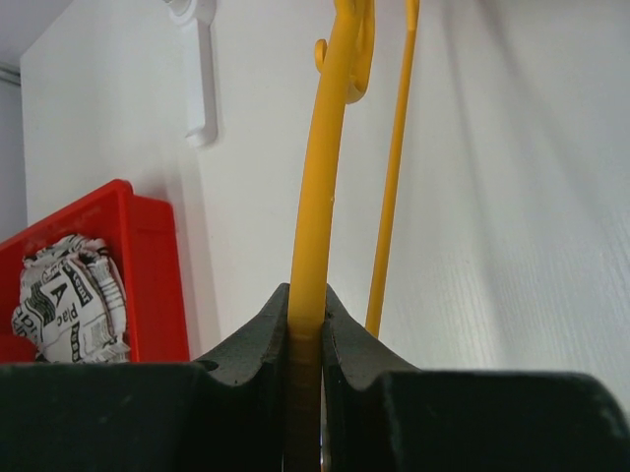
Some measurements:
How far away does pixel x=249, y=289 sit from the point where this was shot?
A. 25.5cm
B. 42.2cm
B.
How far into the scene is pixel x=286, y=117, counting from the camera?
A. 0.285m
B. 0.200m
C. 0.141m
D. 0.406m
D.
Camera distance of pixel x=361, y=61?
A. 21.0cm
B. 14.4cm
B.
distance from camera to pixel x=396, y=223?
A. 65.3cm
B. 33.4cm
B.
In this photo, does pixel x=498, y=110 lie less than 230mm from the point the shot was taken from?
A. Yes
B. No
B.
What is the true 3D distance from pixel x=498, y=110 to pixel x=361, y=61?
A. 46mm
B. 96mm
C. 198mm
C.
